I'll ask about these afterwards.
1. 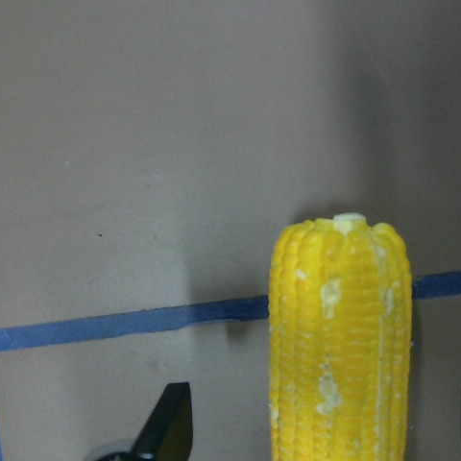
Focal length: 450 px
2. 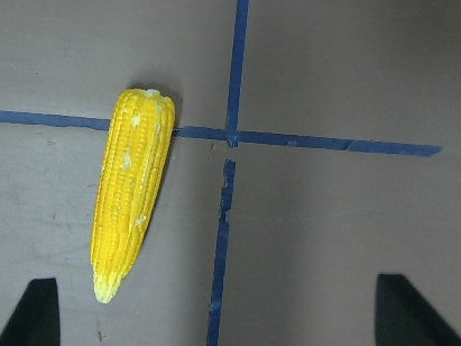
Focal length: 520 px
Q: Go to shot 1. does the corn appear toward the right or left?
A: right
